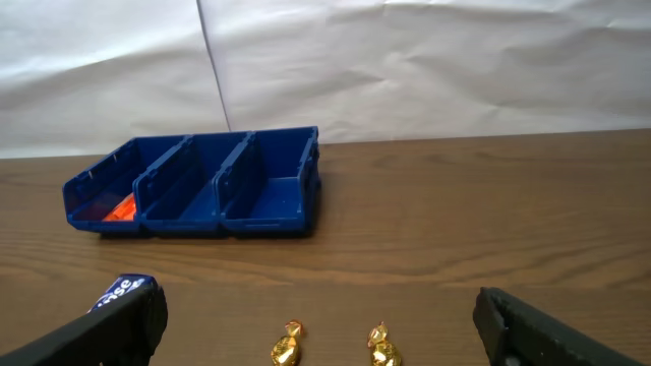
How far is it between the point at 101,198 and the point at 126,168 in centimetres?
6.3

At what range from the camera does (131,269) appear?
37.5cm

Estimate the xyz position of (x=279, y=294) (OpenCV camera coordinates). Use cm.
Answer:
(-4.3, 10.5, 32.2)

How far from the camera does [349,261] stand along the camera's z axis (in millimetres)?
352

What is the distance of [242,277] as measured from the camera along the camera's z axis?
13.69 inches

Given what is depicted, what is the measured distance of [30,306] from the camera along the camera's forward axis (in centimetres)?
34.2

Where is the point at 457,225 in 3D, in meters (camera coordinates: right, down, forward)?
(0.155, 0.045, 0.385)

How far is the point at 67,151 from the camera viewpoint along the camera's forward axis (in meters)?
0.700

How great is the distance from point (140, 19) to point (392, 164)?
46.6cm

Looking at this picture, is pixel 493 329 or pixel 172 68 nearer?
pixel 493 329

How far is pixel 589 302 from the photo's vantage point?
0.281 m

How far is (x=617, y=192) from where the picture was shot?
16.04 inches

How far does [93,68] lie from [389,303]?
633 millimetres

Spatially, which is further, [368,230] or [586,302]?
[368,230]

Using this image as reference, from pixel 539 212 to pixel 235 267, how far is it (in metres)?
0.356

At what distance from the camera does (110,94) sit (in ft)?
1.996

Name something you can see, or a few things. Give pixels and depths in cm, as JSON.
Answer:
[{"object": "tray", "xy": [198, 183], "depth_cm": 49.9}, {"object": "white backdrop", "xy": [407, 61], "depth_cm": 51.5}]

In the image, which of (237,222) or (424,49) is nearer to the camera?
(237,222)
